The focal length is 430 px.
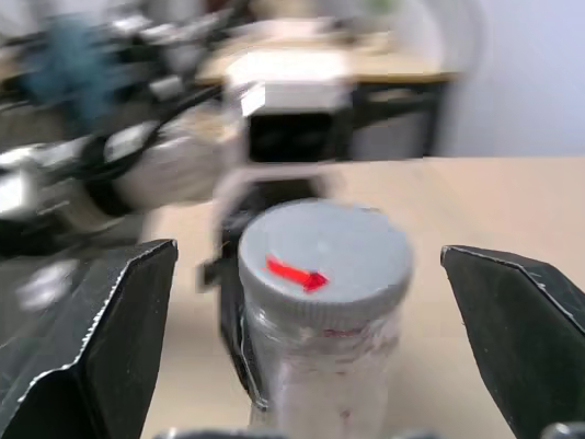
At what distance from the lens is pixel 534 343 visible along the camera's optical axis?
0.238ft

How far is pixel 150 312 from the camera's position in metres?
0.082

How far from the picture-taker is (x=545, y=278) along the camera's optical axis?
0.074m

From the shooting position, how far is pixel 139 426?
0.075 m

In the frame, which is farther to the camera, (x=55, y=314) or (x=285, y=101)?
(x=285, y=101)

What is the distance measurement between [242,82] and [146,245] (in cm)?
10.5

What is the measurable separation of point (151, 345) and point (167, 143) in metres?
0.212

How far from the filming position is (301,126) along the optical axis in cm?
18.5

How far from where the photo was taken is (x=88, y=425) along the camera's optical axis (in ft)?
0.196

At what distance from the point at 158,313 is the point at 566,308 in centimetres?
7.2

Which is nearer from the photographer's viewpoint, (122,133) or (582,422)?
(582,422)

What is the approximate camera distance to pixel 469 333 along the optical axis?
9.5 cm

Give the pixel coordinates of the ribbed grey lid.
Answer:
(328, 260)

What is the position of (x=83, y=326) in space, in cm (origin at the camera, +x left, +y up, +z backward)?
(3.0, -1.5, -6.0)

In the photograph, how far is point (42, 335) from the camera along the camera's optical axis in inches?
2.35

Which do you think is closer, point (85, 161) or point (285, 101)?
point (285, 101)

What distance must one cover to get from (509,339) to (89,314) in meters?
0.071

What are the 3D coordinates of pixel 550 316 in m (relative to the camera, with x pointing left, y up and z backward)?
(-0.040, -0.015, -0.069)
